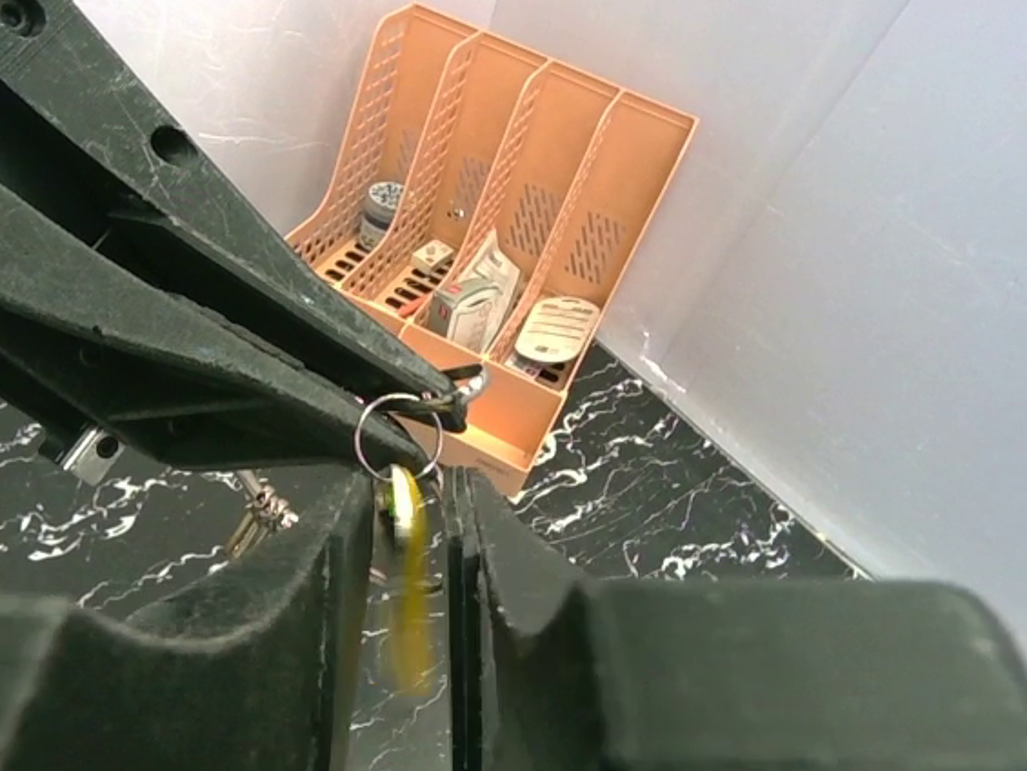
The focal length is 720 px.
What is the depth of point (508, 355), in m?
0.799
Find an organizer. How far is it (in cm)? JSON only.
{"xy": [504, 140], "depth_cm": 70.0}
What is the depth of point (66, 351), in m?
0.153
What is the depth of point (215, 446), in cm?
17.7
